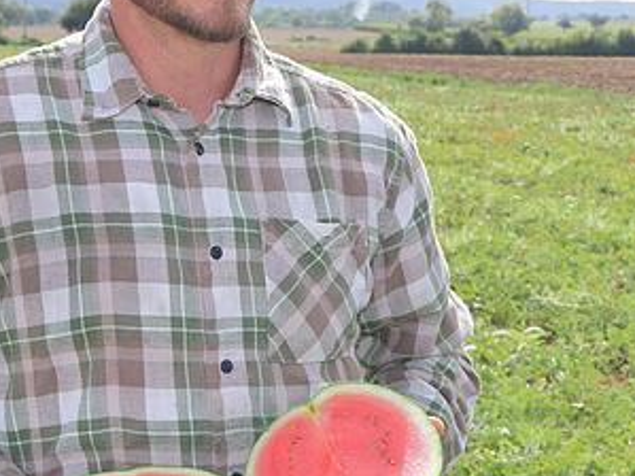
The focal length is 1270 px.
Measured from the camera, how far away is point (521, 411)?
733 cm

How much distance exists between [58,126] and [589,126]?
2408cm

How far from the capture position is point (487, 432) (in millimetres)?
6944

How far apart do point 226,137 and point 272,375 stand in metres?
0.45

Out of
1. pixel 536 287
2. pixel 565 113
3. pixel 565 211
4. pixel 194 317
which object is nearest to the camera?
pixel 194 317

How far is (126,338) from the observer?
2.23 metres

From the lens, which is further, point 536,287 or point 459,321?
point 536,287

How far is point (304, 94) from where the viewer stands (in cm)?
248

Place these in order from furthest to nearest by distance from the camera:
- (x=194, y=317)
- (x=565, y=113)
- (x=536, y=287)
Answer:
(x=565, y=113)
(x=536, y=287)
(x=194, y=317)

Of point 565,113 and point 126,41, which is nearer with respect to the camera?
point 126,41

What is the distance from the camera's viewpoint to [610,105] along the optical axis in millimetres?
32893

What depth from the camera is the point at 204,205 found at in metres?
2.32

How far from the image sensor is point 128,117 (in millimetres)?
2324

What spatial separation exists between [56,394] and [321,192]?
62 centimetres

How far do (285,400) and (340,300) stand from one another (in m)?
0.22

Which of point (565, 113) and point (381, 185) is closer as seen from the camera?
point (381, 185)

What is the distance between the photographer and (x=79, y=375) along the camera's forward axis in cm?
222

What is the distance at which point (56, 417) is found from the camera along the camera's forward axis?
7.32ft

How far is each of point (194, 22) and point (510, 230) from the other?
1080 centimetres

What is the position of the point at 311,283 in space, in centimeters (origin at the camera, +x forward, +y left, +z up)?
(235, 1, -8)

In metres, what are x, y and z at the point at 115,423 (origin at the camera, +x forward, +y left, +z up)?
(2.23, 0.35, -0.32)

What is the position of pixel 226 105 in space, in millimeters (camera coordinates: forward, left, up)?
(2376, 172, 250)

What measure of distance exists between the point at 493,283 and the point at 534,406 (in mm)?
3009
